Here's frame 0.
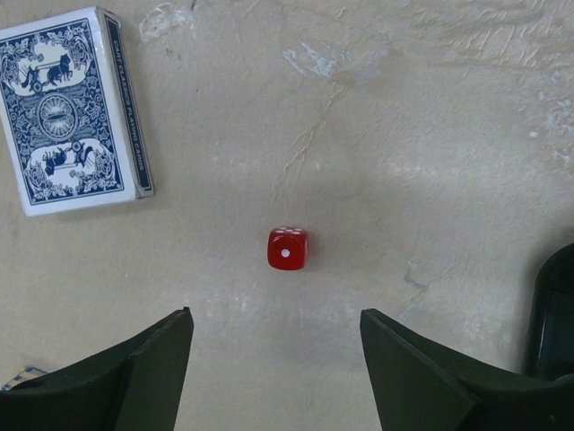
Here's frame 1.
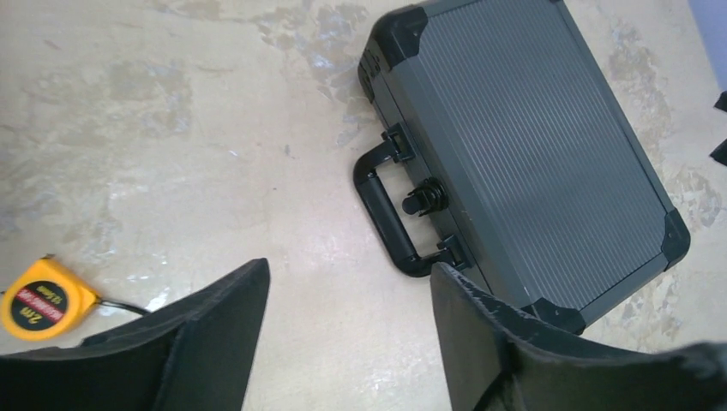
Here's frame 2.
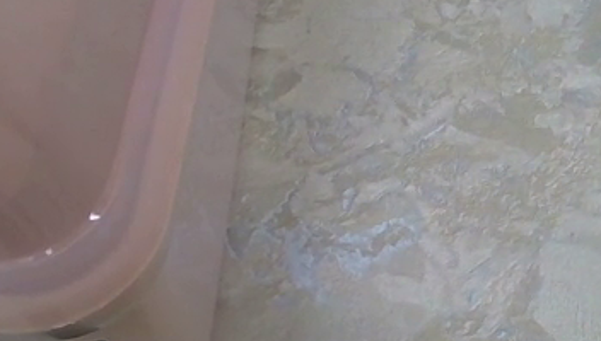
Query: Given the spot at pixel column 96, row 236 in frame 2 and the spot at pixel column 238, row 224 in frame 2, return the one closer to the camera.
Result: spot at pixel column 96, row 236 in frame 2
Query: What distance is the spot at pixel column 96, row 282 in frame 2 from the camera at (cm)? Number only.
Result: 12.9
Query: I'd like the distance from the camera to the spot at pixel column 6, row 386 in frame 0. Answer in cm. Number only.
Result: 23.9
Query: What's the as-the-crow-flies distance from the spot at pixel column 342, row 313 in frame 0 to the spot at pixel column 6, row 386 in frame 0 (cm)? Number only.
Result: 21.6
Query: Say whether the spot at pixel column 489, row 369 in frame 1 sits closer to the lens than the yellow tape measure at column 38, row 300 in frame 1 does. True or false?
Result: true
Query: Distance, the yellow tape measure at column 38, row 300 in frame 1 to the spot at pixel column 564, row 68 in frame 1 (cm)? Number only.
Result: 51.3
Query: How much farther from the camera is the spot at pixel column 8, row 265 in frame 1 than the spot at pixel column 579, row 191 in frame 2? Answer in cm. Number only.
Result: 5.9
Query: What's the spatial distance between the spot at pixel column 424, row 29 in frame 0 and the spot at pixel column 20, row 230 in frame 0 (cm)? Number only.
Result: 24.0
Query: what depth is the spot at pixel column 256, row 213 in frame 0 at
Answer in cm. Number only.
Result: 19.8
